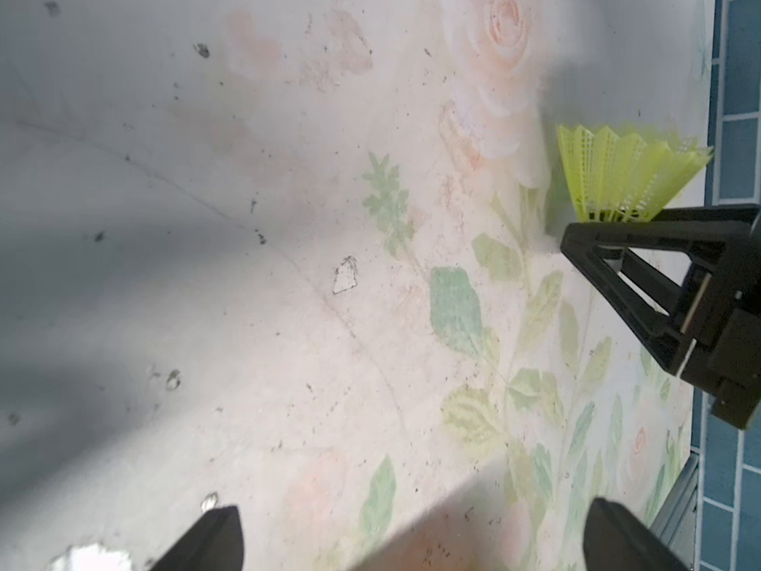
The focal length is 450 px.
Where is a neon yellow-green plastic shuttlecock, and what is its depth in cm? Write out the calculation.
Location: (627, 172)
Endpoints: (634, 131), (634, 221)
Size in pixels = 221 - 131 = 90 px
Actual size ≈ 4.0 cm
Depth = focal length × actual size / size in pixels = 450 × 4.0 / 90 = 20.0 cm
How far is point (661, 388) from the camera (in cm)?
46.9
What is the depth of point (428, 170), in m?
0.180
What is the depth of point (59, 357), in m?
0.099
